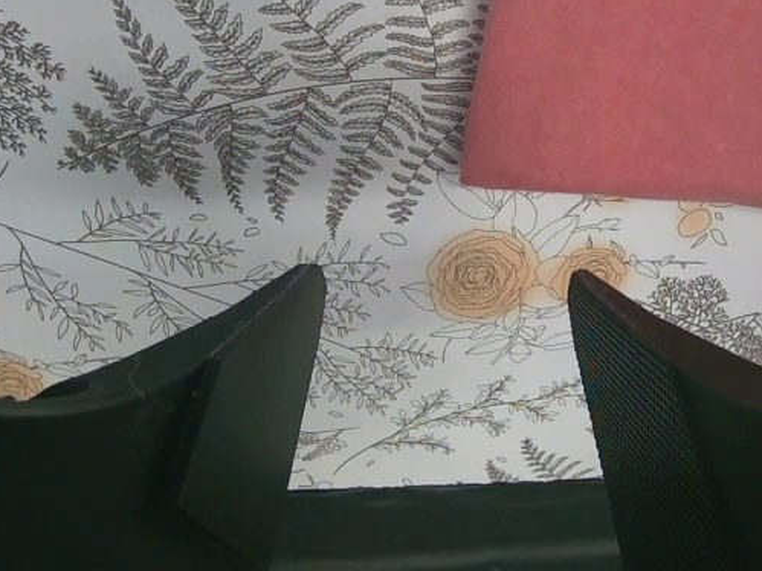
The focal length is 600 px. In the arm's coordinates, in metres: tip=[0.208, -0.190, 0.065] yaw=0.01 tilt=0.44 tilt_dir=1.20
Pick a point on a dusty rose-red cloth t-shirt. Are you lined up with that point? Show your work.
Dusty rose-red cloth t-shirt: at (718, 25)
Going straight down, the gripper lands at: (415, 193)
Error right in the image ≈ 0.083 m
Error up in the image ≈ 0.055 m
Image right, in the arm's axes = (cos(yaw), sin(yaw)) = (cos(0.01), sin(0.01)) = (1.000, 0.010)
Image up, in the arm's axes = (-sin(yaw), cos(yaw)) = (-0.010, 1.000)
Move = error right · image right + error up · image up = 0.083 · (1.000, 0.010) + 0.055 · (-0.010, 1.000) = (0.082, 0.056) m
Goal = tip + move = (0.208, -0.190) + (0.082, 0.056) = (0.290, -0.134) m
Length of the move = √(0.082² + 0.056²) = 0.099 m
Lined up (within 0.02 m)? 0.099 ≥ 0.02, so no
